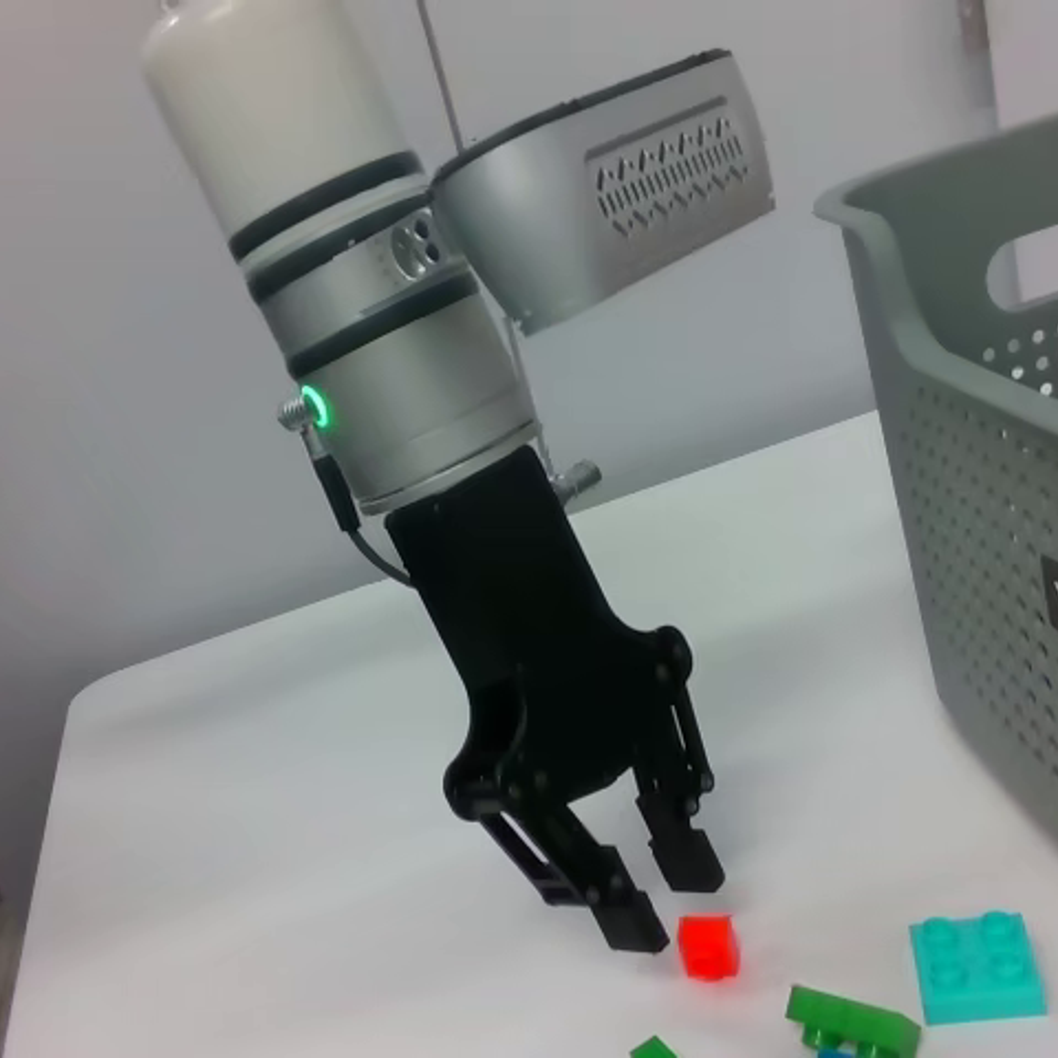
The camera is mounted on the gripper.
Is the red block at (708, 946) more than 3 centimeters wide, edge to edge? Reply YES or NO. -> NO.
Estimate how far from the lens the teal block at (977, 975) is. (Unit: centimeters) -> Around 36.9 centimeters.
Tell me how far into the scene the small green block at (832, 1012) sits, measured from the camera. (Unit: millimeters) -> Around 366 millimeters.
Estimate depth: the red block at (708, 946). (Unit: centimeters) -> Around 40.3 centimeters.
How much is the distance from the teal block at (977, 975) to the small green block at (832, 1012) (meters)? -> Around 0.042 meters.
